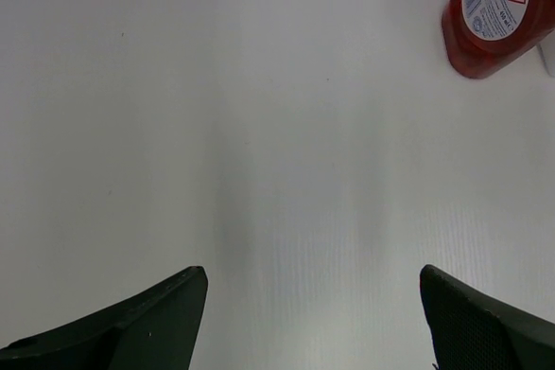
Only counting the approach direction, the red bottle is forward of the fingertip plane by 22.2 cm.
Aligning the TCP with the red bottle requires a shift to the right.
